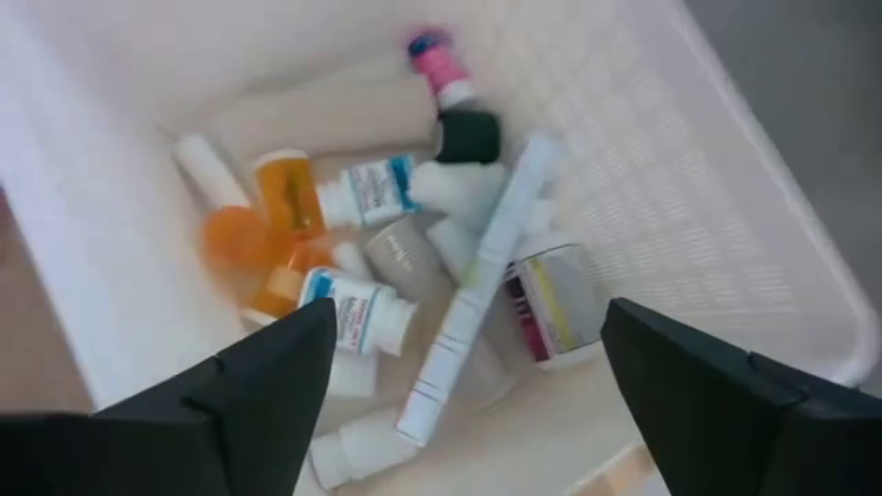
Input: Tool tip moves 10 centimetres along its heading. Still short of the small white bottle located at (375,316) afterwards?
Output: Yep.
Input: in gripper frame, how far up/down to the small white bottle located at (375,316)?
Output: 9.8 centimetres down.
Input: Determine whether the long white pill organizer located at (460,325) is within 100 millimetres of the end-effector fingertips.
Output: Nope.
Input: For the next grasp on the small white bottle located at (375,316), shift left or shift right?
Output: Left.
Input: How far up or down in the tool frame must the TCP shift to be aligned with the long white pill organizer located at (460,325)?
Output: 11.2 centimetres down.
